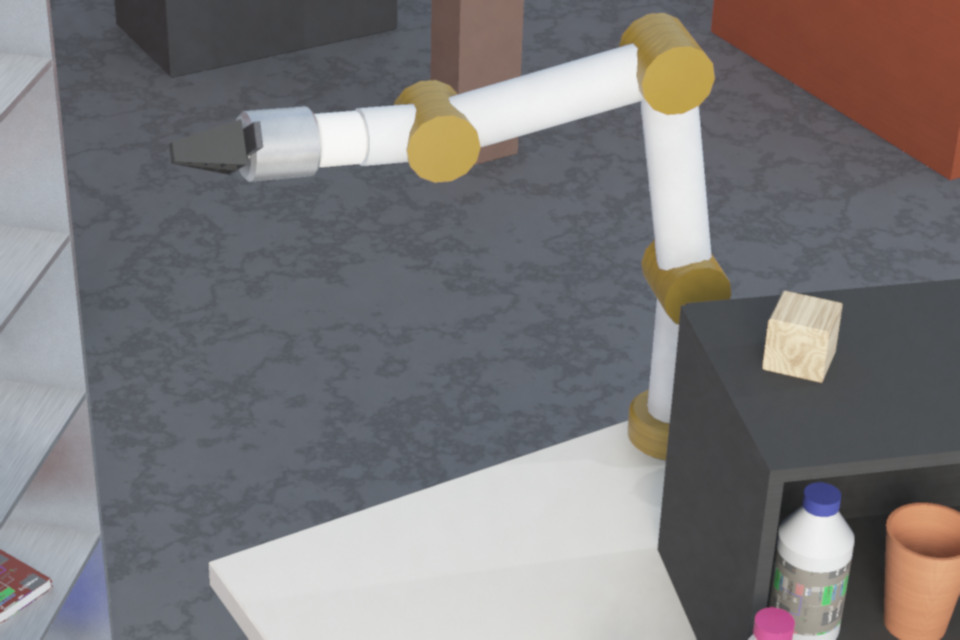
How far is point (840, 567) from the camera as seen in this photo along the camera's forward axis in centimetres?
160.3

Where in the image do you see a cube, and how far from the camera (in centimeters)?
(802, 336), 152.0 centimeters

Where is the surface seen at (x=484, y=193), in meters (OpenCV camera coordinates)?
(0.009, -0.242, 3.702)

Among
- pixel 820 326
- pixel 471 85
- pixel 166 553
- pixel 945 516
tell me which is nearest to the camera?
pixel 820 326

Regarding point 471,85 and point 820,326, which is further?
point 471,85

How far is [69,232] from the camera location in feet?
7.279

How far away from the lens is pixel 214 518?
9.358 ft

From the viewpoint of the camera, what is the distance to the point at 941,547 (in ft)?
5.452

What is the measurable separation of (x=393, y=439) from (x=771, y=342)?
1.549 meters

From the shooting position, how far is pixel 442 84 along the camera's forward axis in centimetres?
172.1

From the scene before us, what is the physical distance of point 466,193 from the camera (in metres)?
3.700

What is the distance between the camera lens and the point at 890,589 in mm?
1640

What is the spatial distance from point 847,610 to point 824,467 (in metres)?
0.288

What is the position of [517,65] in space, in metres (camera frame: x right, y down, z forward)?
(0.072, -0.489, 3.727)

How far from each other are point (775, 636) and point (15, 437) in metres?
1.115

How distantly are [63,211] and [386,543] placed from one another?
0.671 meters

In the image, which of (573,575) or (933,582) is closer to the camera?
(933,582)

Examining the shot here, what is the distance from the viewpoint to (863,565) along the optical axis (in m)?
1.739
